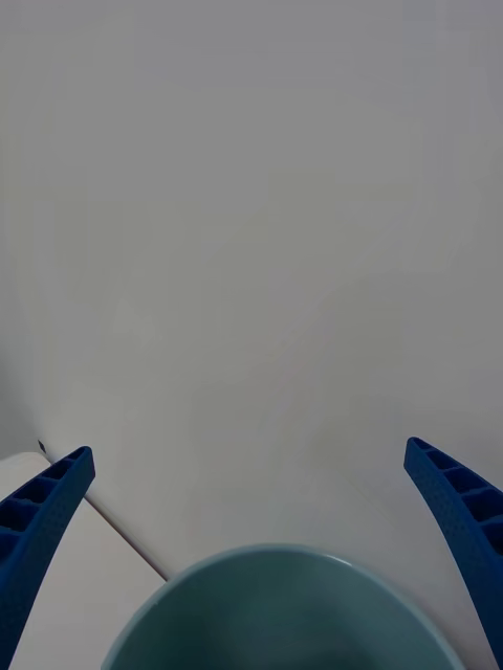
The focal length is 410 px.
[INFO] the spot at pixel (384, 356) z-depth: 19 cm.
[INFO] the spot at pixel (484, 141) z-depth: 14 cm.
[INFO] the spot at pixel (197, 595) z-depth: 23 cm.
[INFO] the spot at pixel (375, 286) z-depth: 19 cm.
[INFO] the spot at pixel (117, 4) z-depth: 25 cm.
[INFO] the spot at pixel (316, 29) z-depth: 17 cm.
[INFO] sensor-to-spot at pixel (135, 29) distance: 25 cm.
